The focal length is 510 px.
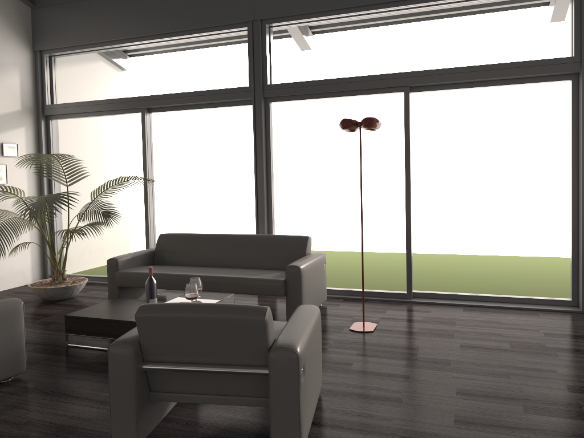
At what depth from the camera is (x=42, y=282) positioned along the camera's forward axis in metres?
5.77

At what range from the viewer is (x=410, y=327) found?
435 cm

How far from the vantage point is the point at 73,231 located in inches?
230

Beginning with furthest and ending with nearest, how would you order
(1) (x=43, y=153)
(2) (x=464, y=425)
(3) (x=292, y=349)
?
(1) (x=43, y=153) > (2) (x=464, y=425) > (3) (x=292, y=349)

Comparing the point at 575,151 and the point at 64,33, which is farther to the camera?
the point at 64,33

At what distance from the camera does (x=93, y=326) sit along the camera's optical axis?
3.95m

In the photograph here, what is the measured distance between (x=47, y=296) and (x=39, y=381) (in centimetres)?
240

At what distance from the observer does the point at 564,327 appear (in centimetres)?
425

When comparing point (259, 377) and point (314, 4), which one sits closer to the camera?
point (259, 377)

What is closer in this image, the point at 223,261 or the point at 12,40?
the point at 223,261

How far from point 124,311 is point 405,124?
3231 mm

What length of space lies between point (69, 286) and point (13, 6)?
3.70 metres

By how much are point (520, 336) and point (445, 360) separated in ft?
2.89

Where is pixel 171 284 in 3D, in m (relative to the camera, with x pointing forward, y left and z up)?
(4.82, 1.14, -0.81)

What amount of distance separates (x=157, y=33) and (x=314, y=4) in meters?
1.97

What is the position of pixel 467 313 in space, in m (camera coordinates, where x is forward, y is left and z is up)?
(4.74, -1.65, -1.07)

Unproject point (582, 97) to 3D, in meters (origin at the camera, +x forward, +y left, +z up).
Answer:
(4.58, -2.63, 0.92)

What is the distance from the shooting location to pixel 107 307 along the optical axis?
426 cm

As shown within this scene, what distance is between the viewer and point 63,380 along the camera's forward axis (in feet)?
11.0

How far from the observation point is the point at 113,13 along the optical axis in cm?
625

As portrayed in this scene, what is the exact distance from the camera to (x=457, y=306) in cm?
500

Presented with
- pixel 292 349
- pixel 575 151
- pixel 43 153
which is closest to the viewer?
pixel 292 349

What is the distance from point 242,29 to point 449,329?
389 centimetres
